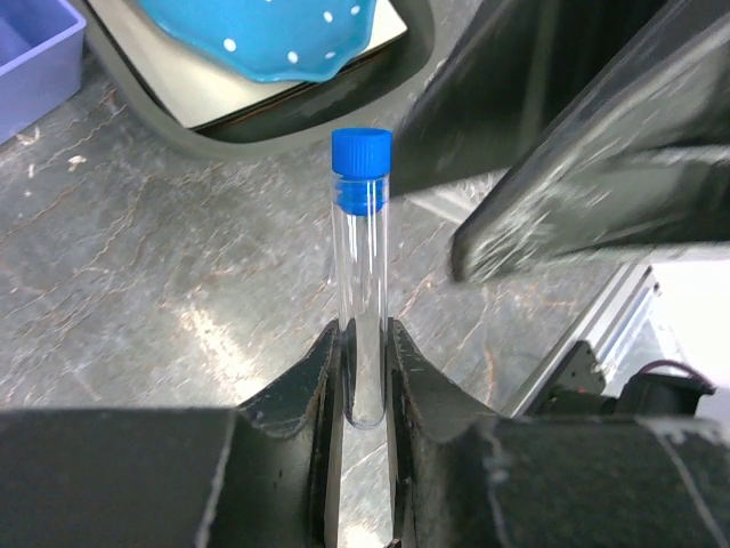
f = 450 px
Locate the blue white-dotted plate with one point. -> 275,35
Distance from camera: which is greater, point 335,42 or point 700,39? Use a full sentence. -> In this photo, of point 335,42 and point 700,39, the more distant one is point 335,42.
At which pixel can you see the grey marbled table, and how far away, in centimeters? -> 138,284, 27.3 cm
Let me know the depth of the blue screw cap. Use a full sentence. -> The blue screw cap lies at roughly 8.9 cm from the camera.
